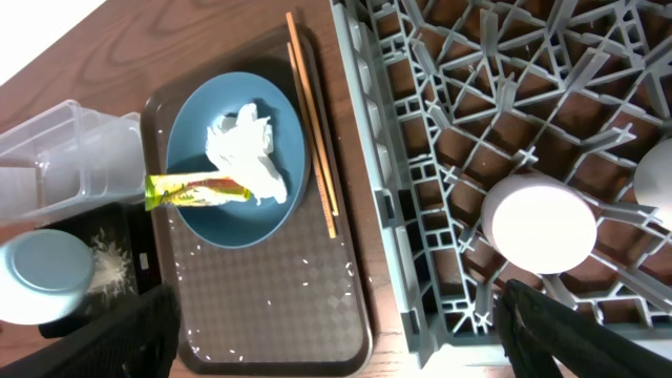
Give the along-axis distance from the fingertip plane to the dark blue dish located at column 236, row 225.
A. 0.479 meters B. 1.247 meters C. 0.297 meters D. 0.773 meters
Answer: C
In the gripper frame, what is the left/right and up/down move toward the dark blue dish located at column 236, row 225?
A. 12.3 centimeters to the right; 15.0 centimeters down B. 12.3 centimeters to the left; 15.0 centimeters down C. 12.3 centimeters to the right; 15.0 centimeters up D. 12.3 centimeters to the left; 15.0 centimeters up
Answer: B
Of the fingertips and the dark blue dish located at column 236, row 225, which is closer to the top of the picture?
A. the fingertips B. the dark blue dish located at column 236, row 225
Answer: B
